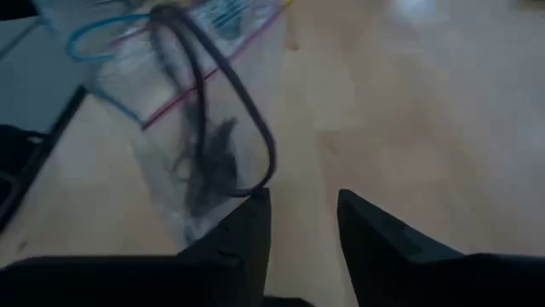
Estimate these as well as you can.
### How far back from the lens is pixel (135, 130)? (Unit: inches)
10.4 in, roughly.

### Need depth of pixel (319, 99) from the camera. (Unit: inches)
Estimated at 10.2 in.

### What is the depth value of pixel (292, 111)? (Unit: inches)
It's about 10.0 in away.

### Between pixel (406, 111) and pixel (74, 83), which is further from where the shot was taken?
Pixel (74, 83) is deeper.

